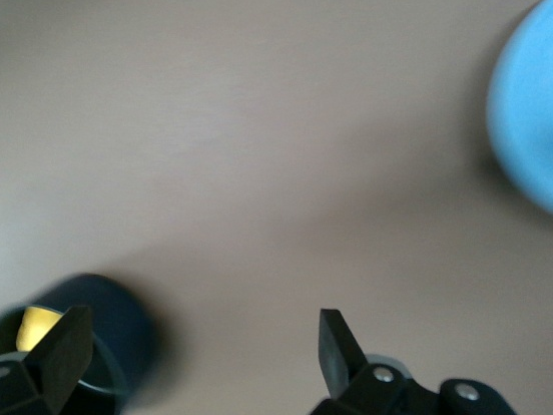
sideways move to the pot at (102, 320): 11.8 cm left.
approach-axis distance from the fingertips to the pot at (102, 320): 20.8 cm.
